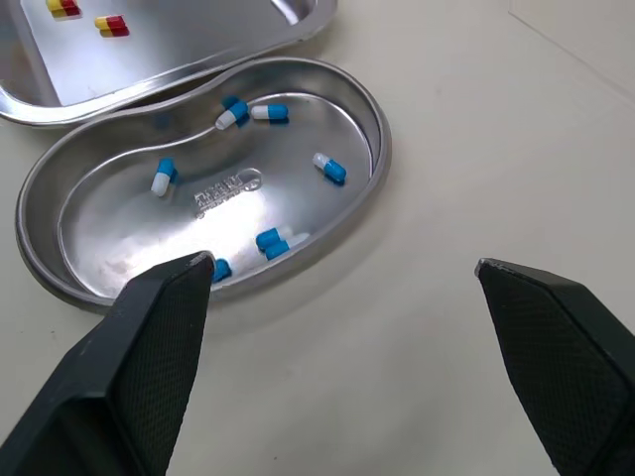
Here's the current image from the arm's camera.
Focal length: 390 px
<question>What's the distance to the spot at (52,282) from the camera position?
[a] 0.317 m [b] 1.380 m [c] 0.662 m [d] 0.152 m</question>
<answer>d</answer>
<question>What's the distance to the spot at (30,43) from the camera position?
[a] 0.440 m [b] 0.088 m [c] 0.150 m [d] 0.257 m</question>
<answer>d</answer>
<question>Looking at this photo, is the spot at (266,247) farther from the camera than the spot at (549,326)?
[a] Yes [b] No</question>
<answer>a</answer>
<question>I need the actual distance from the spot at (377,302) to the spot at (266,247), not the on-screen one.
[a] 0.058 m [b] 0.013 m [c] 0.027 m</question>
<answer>a</answer>
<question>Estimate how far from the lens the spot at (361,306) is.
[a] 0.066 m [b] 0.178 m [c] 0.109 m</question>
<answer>b</answer>
